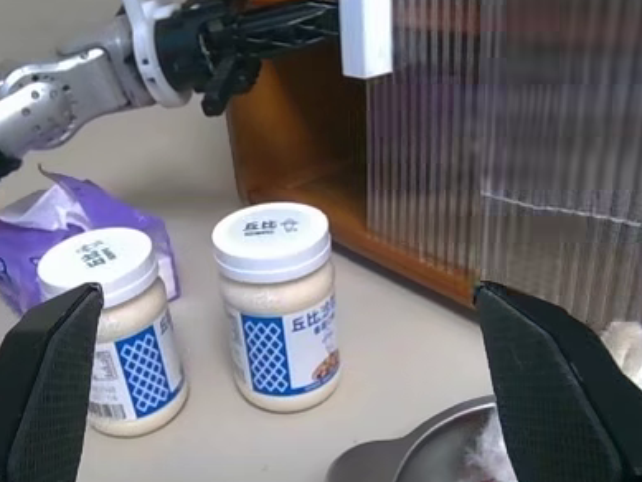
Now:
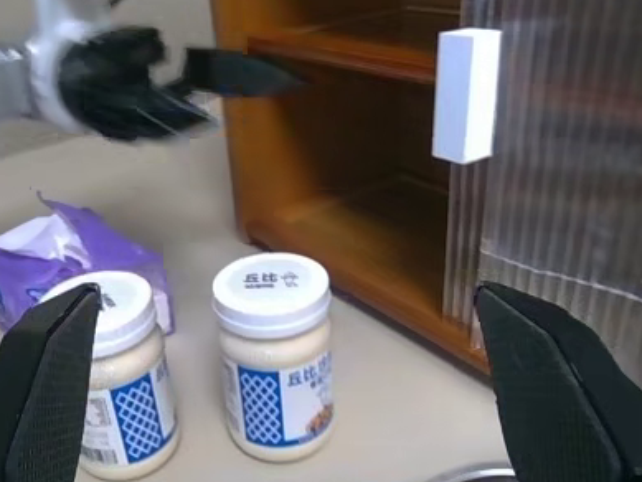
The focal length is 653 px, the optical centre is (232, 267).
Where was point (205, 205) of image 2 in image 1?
[206, 178]
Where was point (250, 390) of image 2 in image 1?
[254, 338]
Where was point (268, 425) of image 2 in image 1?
[274, 373]
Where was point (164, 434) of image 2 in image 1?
[171, 388]
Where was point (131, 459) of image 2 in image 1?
[139, 413]
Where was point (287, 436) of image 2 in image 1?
[294, 384]
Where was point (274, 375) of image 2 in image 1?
[278, 321]
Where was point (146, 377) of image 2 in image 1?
[150, 329]
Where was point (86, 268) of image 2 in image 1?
[88, 230]
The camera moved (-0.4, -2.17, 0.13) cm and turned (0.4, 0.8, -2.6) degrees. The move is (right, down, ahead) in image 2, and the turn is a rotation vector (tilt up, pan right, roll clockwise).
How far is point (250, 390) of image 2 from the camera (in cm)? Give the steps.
Match in image 1: (254, 338)
Lens distortion: small
Without the rotation = (254, 338) rotated by (-0.4, -0.8, 2.6) degrees = (242, 343)
Parallax in y = 343 - 390 = -47 px
Pixels from centre = 343 - 267 = 76 px
Depth = (focal length × move down - pixels from centre × move ahead) / parallax = (653 × (-2.17) - 76 × 0.13) / (-47) = (-1417.01 - 9.88) / (-47) = -1426.89 / (-47) = 30.4 cm
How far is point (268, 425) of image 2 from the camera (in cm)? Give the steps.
Match in image 1: (274, 373)
Lens distortion: small
Without the rotation = (274, 373) rotated by (-0.4, -0.8, 2.6) degrees = (260, 379)
Parallax in y = 379 - 425 = -46 px
Pixels from centre = 379 - 267 = 112 px
Depth = (focal length × move down - pixels from centre × move ahead) / parallax = (653 × (-2.17) - 112 × 0.13) / (-46) = (-1417.01 - 14.56) / (-46) = -1431.57 / (-46) = 31.1 cm
